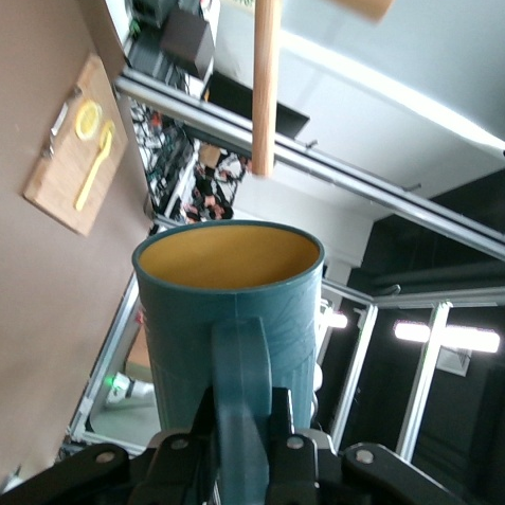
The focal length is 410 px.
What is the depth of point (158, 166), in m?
1.440
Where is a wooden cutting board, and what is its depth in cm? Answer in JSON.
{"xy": [60, 174], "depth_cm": 63.2}
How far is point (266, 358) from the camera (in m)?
0.131
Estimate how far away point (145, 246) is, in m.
0.172
